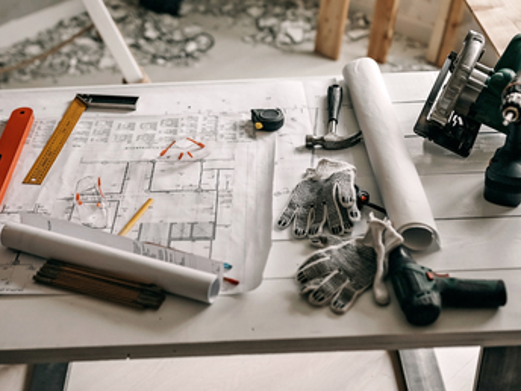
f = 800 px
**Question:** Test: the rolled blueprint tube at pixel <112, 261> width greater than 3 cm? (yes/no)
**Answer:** Yes

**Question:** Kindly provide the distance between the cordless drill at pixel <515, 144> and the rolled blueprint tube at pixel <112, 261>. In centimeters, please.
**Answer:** 97.1 cm

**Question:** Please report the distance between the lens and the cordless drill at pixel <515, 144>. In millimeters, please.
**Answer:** 1861 mm

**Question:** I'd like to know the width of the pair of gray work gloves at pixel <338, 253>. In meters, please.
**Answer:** 0.241 m

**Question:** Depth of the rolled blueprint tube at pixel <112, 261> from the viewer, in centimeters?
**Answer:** 179.6 cm

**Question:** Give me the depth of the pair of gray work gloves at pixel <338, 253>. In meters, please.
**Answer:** 1.800 m

